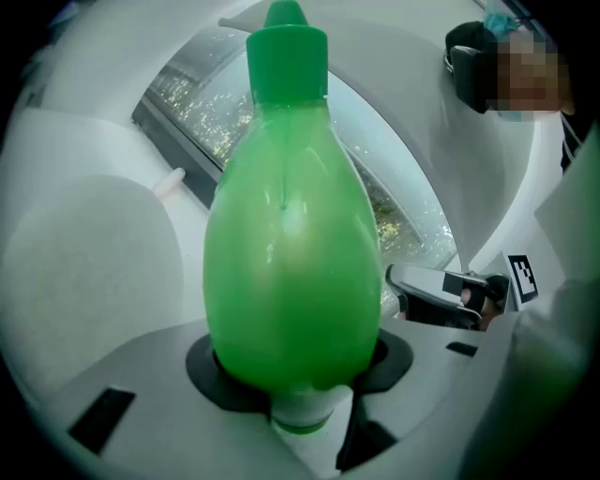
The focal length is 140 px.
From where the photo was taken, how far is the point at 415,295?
10.7cm

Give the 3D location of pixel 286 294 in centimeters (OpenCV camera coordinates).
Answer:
(-0.5, 1.9, 4.7)

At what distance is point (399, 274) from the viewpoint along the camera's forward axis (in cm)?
11.8

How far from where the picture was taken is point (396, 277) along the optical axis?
11.9 cm

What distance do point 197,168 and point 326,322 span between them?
31.6cm

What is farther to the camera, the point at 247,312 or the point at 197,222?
the point at 197,222

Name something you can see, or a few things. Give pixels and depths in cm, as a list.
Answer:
- bottle (290, 252): 4.8 cm

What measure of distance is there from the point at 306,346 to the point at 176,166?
347mm

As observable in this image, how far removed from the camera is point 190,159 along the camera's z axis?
21.6cm

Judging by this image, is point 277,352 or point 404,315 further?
point 404,315

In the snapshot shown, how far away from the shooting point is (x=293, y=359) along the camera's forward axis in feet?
0.155

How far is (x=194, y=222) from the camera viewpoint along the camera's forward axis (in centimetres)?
19.4

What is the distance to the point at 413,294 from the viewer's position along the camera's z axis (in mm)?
108

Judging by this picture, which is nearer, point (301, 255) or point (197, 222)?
point (301, 255)

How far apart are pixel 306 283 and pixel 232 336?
41 mm

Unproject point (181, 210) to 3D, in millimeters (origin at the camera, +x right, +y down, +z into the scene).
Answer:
(-189, -46, 184)

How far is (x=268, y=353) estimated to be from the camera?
4.7cm

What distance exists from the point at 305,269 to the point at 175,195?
10.57 inches
